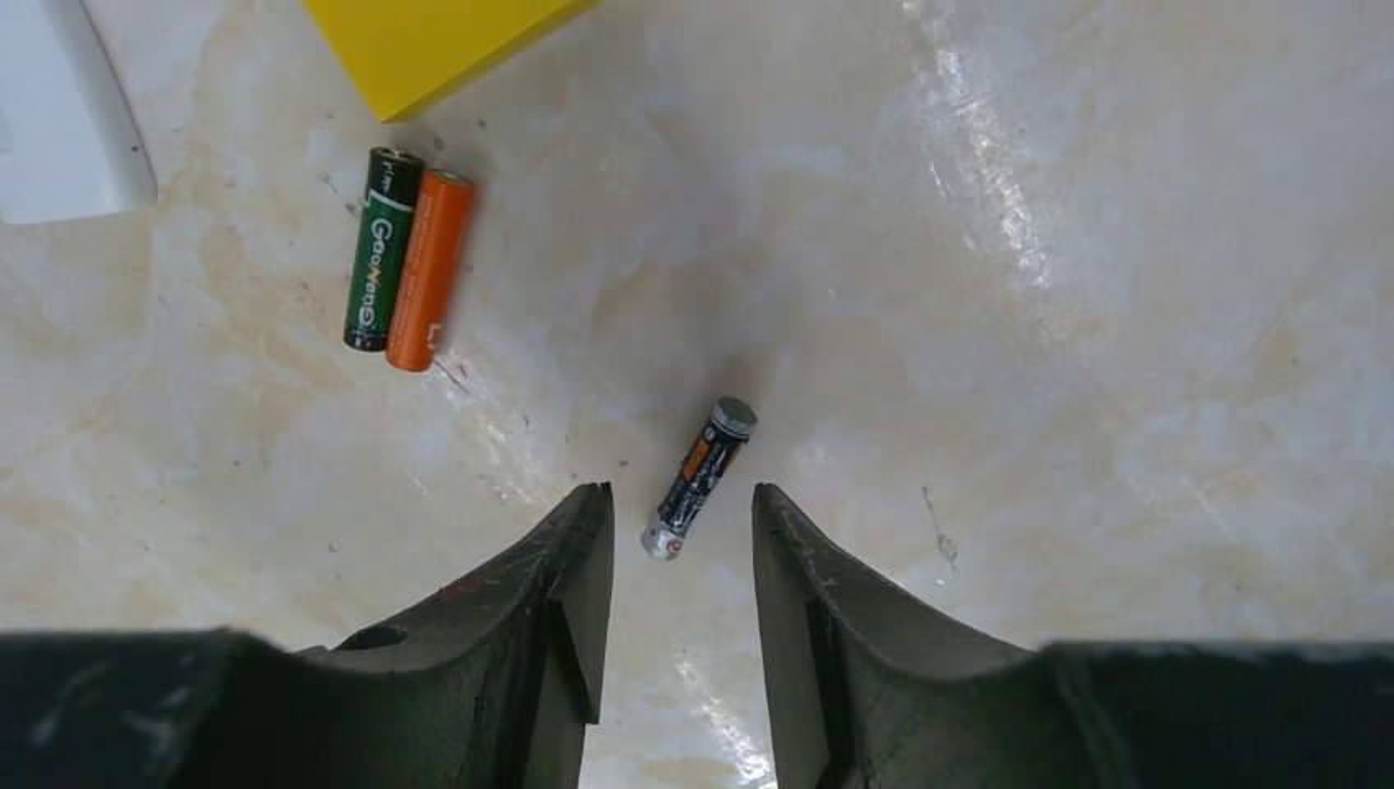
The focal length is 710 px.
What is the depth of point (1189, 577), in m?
0.17
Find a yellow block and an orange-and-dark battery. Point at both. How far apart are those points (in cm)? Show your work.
Yellow block: pixel (413, 45), depth: about 12.6 cm
Orange-and-dark battery: pixel (447, 193), depth: about 13.8 cm
Difference in the image plane: about 2.3 cm
Depth difference = 13.8 - 12.6 = 1.2 cm
Distance = sqrt(difference in the image plane^2 + depth difference^2) = sqrt(2.3^2 + 1.2^2) = 2.6 cm
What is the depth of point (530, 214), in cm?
14.8
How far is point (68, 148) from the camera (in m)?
0.14
